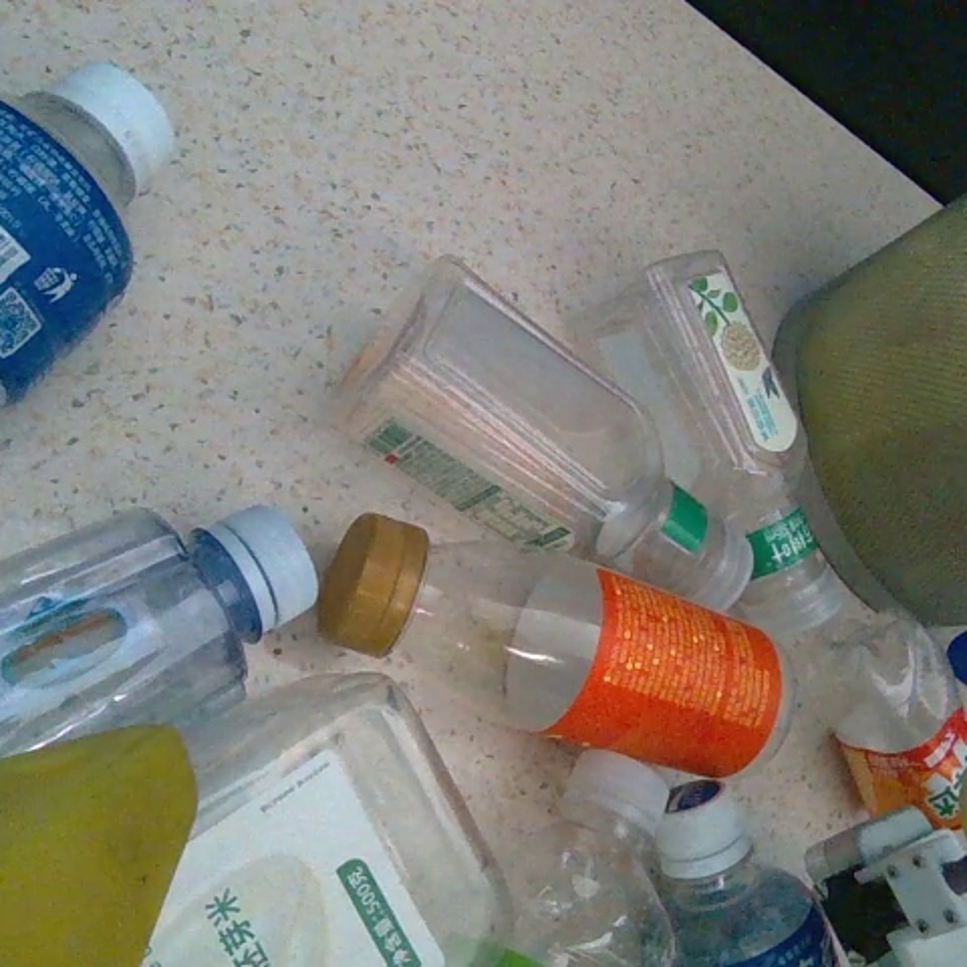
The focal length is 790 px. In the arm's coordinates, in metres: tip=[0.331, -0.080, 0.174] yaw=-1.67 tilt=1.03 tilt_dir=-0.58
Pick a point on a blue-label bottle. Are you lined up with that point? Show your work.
Blue-label bottle: at (1, 242)
Going straight down, the gripper lands at: (273, 782)
Error right in the image ≈ -0.077 m
Error up in the image ≈ 0.105 m
Image right, in the arm's axes = (cos(yaw), sin(yaw)) = (cos(-1.67), sin(-1.67)) = (-0.099, -0.995)
Image up, in the arm's axes = (-sin(yaw), cos(yaw)) = (0.995, -0.099)
Move = error right × image right + error up × image up = -0.077 × (-0.099, -0.995) + 0.105 × (0.995, -0.099) = (0.112, 0.066) m
New position = tip + move = (0.331, -0.080) + (0.112, 0.066) = (0.443, -0.014) m
Distance to move = √(0.112² + 0.066²) = 0.130 m
Lined up (within 0.02 m)? 0.130 ≥ 0.02, so no
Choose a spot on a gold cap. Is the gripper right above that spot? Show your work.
Gold cap: at (375, 585)
Going straight down, the gripper lands at: (273, 782)
Error right in the image ≈ 0.024 m
Error up in the image ≈ 0.052 m
Image right, in the arm's axes = (cos(yaw), sin(yaw)) = (cos(-1.67), sin(-1.67)) = (-0.099, -0.995)
Image up, in the arm's axes = (-sin(yaw), cos(yaw)) = (0.995, -0.099)
Move = error right × image right + error up × image up = 0.024 × (-0.099, -0.995) + 0.052 × (0.995, -0.099) = (0.049, -0.029) m
New position = tip + move = (0.331, -0.080) + (0.049, -0.029) = (0.380, -0.109) m
Distance to move = √(0.049² + (-0.029)²) = 0.057 m
Lined up (within 0.02 m)? 0.057 ≥ 0.02, so no
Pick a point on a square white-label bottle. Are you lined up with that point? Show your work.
Square white-label bottle: at (323, 867)
Going straight down, the gripper lands at: (273, 782)
Error right in the image ≈ 0.014 m
Error up in the image ≈ -0.018 m
Image right, in the arm's axes = (cos(yaw), sin(yaw)) = (cos(-1.67), sin(-1.67)) = (-0.099, -0.995)
Image up, in the arm's axes = (-sin(yaw), cos(yaw)) = (0.995, -0.099)
Move = error right × image right + error up × image up = 0.014 × (-0.099, -0.995) + (-0.018) × (0.995, -0.099) = (-0.019, -0.012) m
New position = tip + move = (0.331, -0.080) + (-0.019, -0.012) = (0.312, -0.092) m
Distance to move = √((-0.019)² + (-0.012)²) = 0.022 m
Lined up (within 0.02 m)? 0.022 ≥ 0.02, so no
